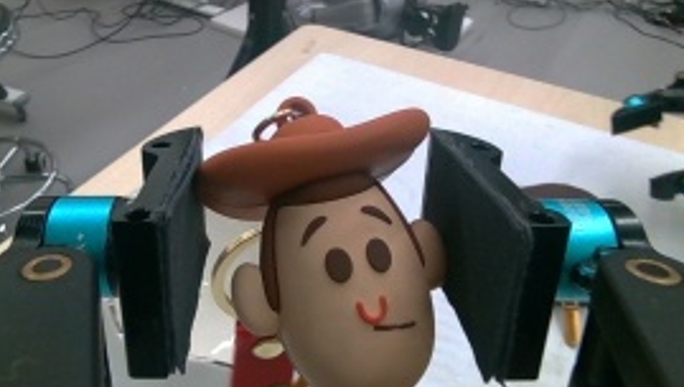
[INFO] camera range to point (110, 11): 221.8 centimetres
[INFO] real distance point (357, 21) to point (575, 232): 199.8 centimetres
[INFO] point (364, 72) to point (242, 11) dist: 174.1 centimetres
[INFO] point (110, 11) distance from point (377, 210): 247.3 centimetres
[INFO] viewer distance to point (357, 21): 198.5 centimetres
[INFO] sensor-to-point (377, 210) distance: 9.2 centimetres
[INFO] distance from camera to point (369, 240): 8.9 centimetres
[INFO] depth reading for point (364, 72): 67.8 centimetres
